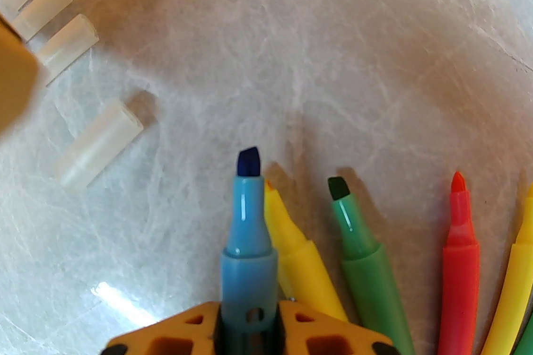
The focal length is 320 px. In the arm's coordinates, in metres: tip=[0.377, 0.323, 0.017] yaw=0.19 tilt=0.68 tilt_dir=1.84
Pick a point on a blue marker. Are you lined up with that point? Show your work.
Blue marker: at (246, 236)
Where the gripper would land if lowered vertically: (246, 304)
Offset right in the image ≈ 0.001 m
Offset up in the image ≈ 0.023 m
Image right, in the arm's axes = (cos(yaw), sin(yaw)) = (cos(0.19), sin(0.19)) = (0.982, 0.189)
Image up, in the arm's axes = (-sin(yaw), cos(yaw)) = (-0.189, 0.982)
Move = offset right × image right + offset up × image up = 0.001 × (0.982, 0.189) + 0.023 × (-0.189, 0.982) = (-0.003, 0.023) m
Target = tip + move = (0.377, 0.323) + (-0.003, 0.023) = (0.374, 0.346) m
Distance to move = √((-0.003)² + 0.023²) = 0.023 m
Lined up (within 0.02 m)? 0.023 ≥ 0.02, so no
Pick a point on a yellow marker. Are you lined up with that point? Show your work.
Yellow marker: at (299, 251)
Where the gripper would land if lowered vertically: (246, 304)
Offset right in the image ≈ 0.016 m
Offset up in the image ≈ 0.017 m
Image right, in the arm's axes = (cos(yaw), sin(yaw)) = (cos(0.19), sin(0.19)) = (0.982, 0.189)
Image up, in the arm's axes = (-sin(yaw), cos(yaw)) = (-0.189, 0.982)
Move = offset right × image right + offset up × image up = 0.016 × (0.982, 0.189) + 0.017 × (-0.189, 0.982) = (0.012, 0.020) m
Target = tip + move = (0.377, 0.323) + (0.012, 0.020) = (0.389, 0.343) m
Distance to move = √(0.012² + 0.020²) = 0.023 m
Lined up (within 0.02 m)? 0.023 ≥ 0.02, so no
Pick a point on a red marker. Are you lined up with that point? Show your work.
Red marker: at (459, 255)
Where the gripper would land if lowered vertically: (246, 304)
Offset right in the image ≈ 0.074 m
Offset up in the image ≈ 0.009 m
Image right, in the arm's axes = (cos(yaw), sin(yaw)) = (cos(0.19), sin(0.19)) = (0.982, 0.189)
Image up, in the arm's axes = (-sin(yaw), cos(yaw)) = (-0.189, 0.982)
Move = offset right × image right + offset up × image up = 0.074 × (0.982, 0.189) + 0.009 × (-0.189, 0.982) = (0.071, 0.023) m
Target = tip + move = (0.377, 0.323) + (0.071, 0.023) = (0.448, 0.346) m
Distance to move = √(0.071² + 0.023²) = 0.075 m
Lined up (within 0.02 m)? 0.075 ≥ 0.02, so no
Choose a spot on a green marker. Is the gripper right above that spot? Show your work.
Green marker: at (361, 246)
Where the gripper would land if lowered vertically: (246, 304)
Offset right in the image ≈ 0.035 m
Offset up in the image ≈ 0.018 m
Image right, in the arm's axes = (cos(yaw), sin(yaw)) = (cos(0.19), sin(0.19)) = (0.982, 0.189)
Image up, in the arm's axes = (-sin(yaw), cos(yaw)) = (-0.189, 0.982)
Move = offset right × image right + offset up × image up = 0.035 × (0.982, 0.189) + 0.018 × (-0.189, 0.982) = (0.031, 0.024) m
Target = tip + move = (0.377, 0.323) + (0.031, 0.024) = (0.408, 0.347) m
Distance to move = √(0.031² + 0.024²) = 0.039 m
Lined up (within 0.02 m)? 0.039 ≥ 0.02, so no
